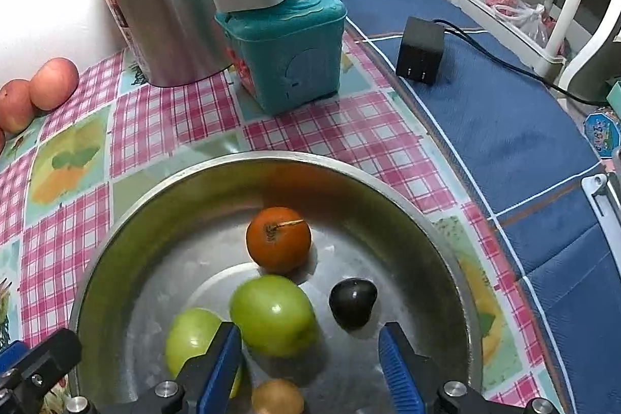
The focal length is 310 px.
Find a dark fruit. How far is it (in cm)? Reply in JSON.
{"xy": [353, 298], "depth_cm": 15.8}
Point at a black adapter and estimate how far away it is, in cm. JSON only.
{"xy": [423, 38], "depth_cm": 21.3}
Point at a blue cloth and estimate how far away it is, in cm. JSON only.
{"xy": [522, 155], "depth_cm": 20.9}
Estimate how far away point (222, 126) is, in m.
0.23
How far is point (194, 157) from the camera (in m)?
0.22
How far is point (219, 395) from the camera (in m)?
0.08
